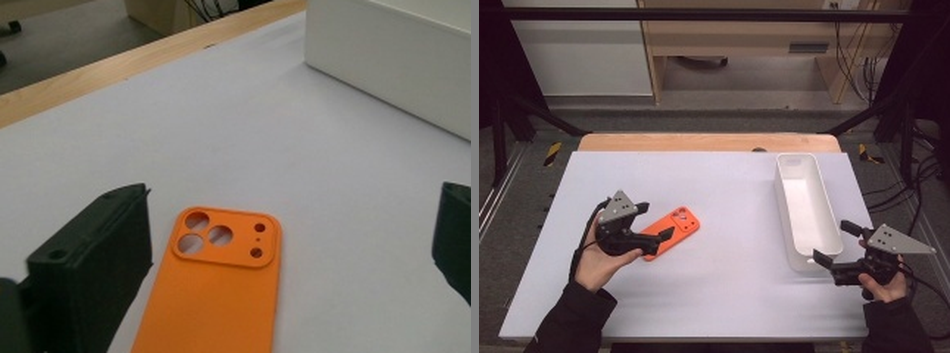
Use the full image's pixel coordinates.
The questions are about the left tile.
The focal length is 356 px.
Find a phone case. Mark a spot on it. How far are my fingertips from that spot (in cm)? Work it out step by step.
Where the fingertips would meet: pixel (285, 204), depth ≈ 11.4 cm
Phone case: pixel (214, 307), depth ≈ 20.6 cm
Ahead = object depth - fingertip depth = 20.6 - 11.4 = 9.2 cm
Right of the fingertips ≈ -3.3 cm
Down from the fingertips ≈ 6.6 cm
Distance = sqrt(ahead^2 + right^2 + down^2) = sqrt(9.2^2 + (-3.3)^2 + 6.6^2) = 11.8 cm
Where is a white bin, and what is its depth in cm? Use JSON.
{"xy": [448, 66], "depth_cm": 30.5}
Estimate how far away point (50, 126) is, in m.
0.334
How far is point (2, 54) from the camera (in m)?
1.560
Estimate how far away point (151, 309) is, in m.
0.204
